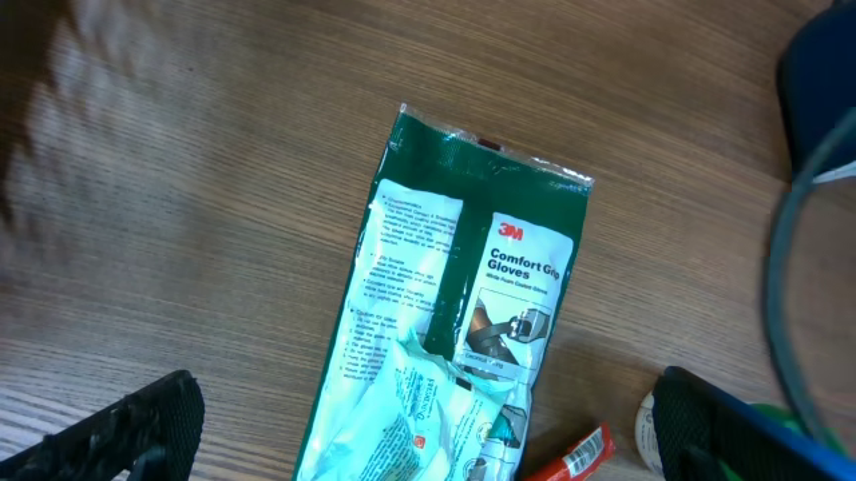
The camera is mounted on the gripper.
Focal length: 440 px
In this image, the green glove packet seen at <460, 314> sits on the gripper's right.
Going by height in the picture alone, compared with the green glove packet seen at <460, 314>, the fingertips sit lower.
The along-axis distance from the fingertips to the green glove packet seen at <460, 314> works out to 5 in.
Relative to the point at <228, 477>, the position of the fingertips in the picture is higher.
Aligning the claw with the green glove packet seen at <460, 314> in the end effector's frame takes 1 in to the right and 3 in down.
